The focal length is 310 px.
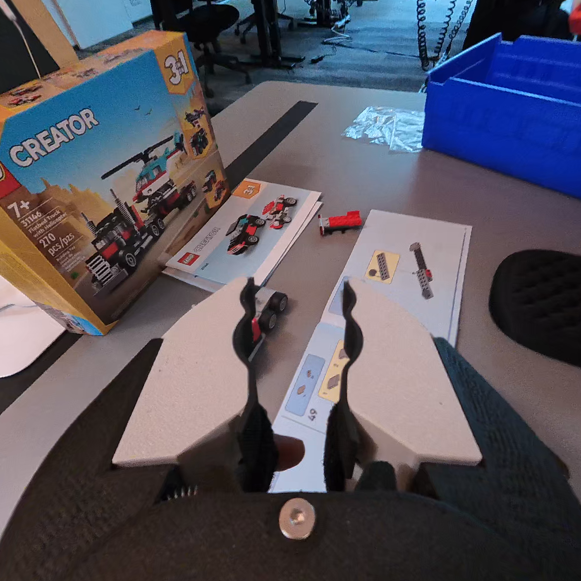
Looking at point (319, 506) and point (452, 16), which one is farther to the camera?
point (452, 16)

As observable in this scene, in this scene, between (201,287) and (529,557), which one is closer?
(529,557)

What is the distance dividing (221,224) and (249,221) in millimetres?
39

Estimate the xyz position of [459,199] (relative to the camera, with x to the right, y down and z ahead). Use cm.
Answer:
(22.7, -12.1, 41.7)

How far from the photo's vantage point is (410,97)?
2.090ft

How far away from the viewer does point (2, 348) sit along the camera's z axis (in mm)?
334

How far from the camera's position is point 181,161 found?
14.48 inches

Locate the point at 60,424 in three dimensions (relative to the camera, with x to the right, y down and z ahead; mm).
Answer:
(-202, 119, 277)

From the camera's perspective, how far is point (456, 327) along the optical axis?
11.45 inches

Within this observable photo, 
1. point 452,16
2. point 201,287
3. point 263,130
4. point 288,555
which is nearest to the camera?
point 288,555

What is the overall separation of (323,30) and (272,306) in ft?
14.21

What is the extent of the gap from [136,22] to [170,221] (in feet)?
18.87

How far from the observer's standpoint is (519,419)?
0.07 metres

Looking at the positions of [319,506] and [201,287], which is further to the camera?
[201,287]

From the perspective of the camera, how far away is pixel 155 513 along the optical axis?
0.162 ft

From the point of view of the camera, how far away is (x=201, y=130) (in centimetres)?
38.5

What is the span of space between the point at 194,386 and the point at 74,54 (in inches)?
16.64

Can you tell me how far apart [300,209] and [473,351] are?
0.28 m

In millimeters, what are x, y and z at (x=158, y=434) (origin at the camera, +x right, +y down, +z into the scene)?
(-28, 31, 66)

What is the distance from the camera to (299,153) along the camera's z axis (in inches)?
21.29

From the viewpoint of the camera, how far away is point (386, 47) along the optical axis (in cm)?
303.2

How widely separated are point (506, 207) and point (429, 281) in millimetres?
171

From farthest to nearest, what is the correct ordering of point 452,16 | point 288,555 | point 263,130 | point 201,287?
point 452,16 > point 263,130 > point 201,287 > point 288,555
